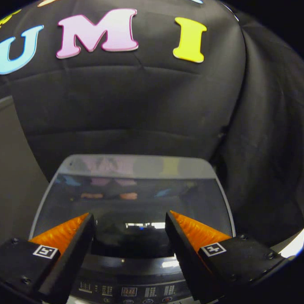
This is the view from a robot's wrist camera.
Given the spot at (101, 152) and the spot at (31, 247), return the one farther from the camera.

Probably the spot at (101, 152).

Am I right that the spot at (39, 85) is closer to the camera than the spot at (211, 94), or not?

yes

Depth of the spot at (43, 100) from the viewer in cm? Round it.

Somewhere near 48 cm.

